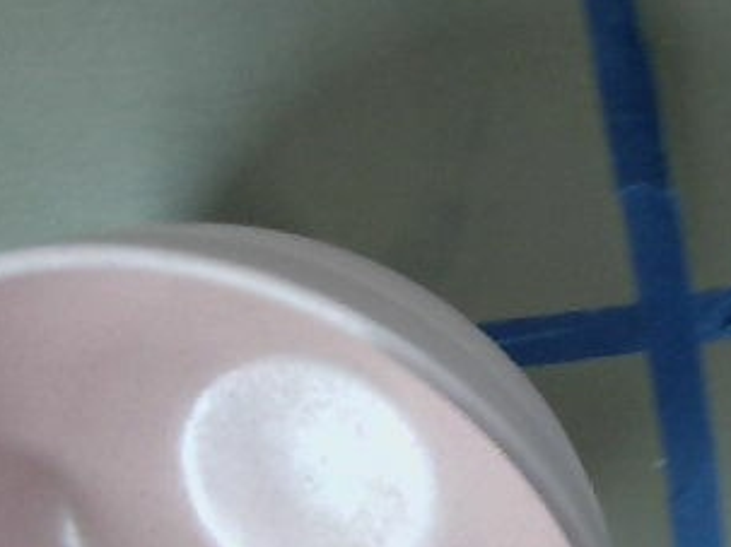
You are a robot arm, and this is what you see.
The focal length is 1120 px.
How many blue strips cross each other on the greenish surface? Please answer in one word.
Two
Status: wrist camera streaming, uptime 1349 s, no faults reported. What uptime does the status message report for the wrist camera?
1349 s
Depth reading at the bowl near column 117, row 509 in centimeters? Number only.
21
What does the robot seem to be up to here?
It's hard to tell, but the camera is close to a rounded pink and white object, perhaps to handle it.
How far from the camera would you say the spot at column 283, row 459 is in centimeters? Number only.
21
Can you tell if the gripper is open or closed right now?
No, the gripper's fingers can't be made out in this view, so I can't tell.
Is the spot at column 510, row 287 less than 10 centimetres away from where the picture was taken?
no
